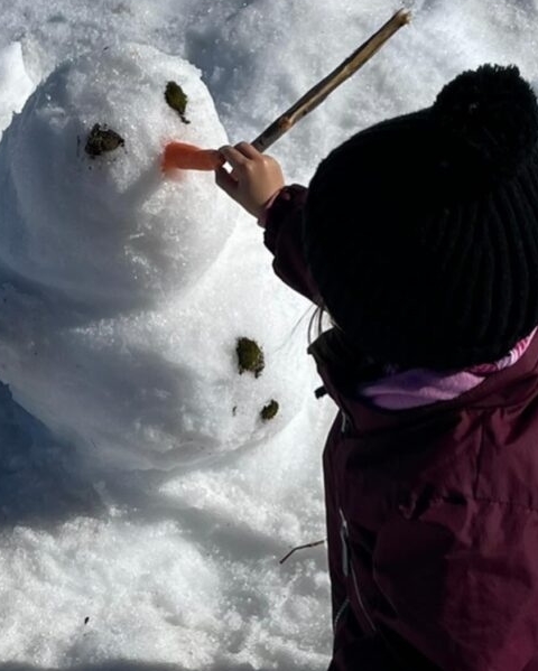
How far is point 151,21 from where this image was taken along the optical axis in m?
2.14

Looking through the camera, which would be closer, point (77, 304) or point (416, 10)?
point (77, 304)

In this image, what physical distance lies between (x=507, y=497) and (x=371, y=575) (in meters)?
0.21

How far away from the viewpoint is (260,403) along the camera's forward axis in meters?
1.55

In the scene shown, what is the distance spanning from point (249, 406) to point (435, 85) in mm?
808

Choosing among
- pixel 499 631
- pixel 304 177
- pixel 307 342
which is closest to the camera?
pixel 499 631

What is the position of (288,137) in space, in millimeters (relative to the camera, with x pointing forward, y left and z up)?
(1992, -35, 343)

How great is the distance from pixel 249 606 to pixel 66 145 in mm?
741

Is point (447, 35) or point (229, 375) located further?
point (447, 35)

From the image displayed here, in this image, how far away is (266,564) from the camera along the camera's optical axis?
1686 mm

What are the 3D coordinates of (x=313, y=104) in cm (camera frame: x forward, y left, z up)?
(137, -5, 27)

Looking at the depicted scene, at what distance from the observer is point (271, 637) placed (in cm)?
164

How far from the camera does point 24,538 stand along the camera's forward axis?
1676 millimetres

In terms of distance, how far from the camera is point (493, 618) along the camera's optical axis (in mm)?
1092

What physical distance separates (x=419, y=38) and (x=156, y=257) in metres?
0.96

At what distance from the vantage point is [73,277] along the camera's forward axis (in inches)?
54.1

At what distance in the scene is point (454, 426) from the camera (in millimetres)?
1095

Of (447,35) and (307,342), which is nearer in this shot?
(307,342)

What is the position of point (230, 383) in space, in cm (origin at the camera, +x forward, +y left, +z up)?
(149, 5, -6)

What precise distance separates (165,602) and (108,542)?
12 centimetres

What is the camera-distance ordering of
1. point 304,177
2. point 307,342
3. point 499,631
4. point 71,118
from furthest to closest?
point 304,177, point 307,342, point 71,118, point 499,631

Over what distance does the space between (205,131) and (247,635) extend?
74 cm

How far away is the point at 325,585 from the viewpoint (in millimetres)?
1666
